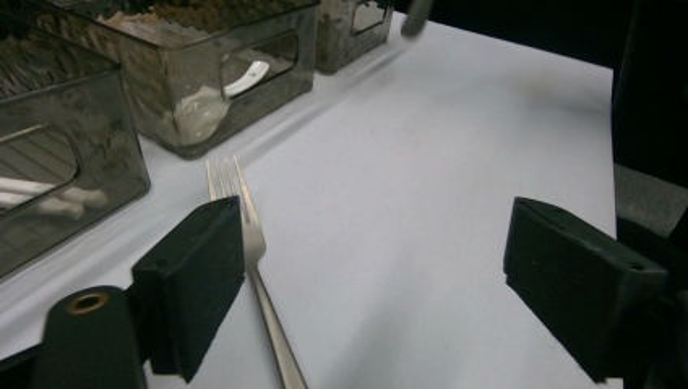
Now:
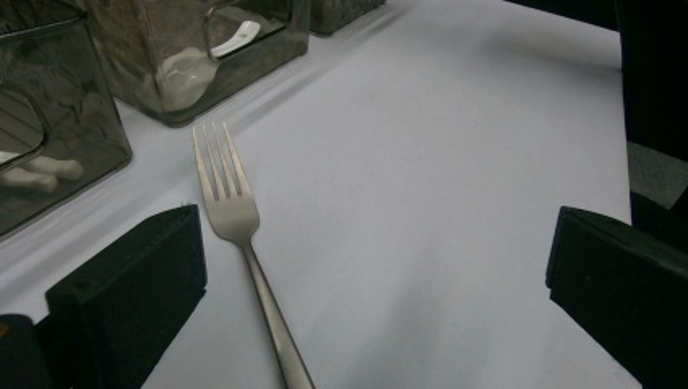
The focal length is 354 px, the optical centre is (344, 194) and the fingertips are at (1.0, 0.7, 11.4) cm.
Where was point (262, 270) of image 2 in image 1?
[267, 293]
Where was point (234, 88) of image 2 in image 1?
[244, 123]
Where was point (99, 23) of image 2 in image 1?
[128, 69]
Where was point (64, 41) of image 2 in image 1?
[100, 89]
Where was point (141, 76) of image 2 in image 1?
[161, 114]
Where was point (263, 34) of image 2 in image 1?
[272, 74]
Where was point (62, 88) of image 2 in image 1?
[94, 128]
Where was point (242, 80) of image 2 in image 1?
[251, 115]
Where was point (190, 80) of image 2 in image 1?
[204, 116]
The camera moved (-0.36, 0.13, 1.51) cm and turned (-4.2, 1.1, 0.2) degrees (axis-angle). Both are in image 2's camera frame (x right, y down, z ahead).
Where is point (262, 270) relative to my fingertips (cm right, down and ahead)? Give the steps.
In image 1: (267, 293)
Lens distortion: small
Corrected for the turn = (267, 293) rotated by (4.2, -1.1, -0.2) degrees = (262, 266)
Parallax in y = 266 - 270 = -4 px, too small to triangulate
Estimated depth ≈ 16.1 cm
Right of the camera = (x - centre x) × depth / focal length = (262 - 344) × 16.1 / 354 = -3.7 cm
Down from the camera = (y - centre y) × depth / focal length = (270 - 194) × 16.1 / 354 = 3.5 cm
From the fingertips = (right, down, depth) - fingertips = (-3.7, 3.5, 16.1) - (1.0, 0.7, 11.4) = (-4.7, 2.8, 4.7) cm
Between the fingers? no
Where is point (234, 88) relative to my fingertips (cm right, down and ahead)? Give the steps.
In image 1: (244, 123)
Lens distortion: small
Corrected for the turn = (244, 123) rotated by (4.2, -1.1, -0.2) degrees = (234, 95)
Parallax in y = 95 - 88 = 7 px, too small to triangulate
Estimated depth ≈ 24.5 cm
Right of the camera = (x - centre x) × depth / focal length = (234 - 344) × 24.5 / 354 = -7.6 cm
Down from the camera = (y - centre y) × depth / focal length = (88 - 194) × 24.5 / 354 = -7.3 cm
From the fingertips = (right, down, depth) - fingertips = (-7.6, -7.3, 24.5) - (1.0, 0.7, 11.4) = (-8.6, -8.0, 13.1) cm
Between the fingers? no
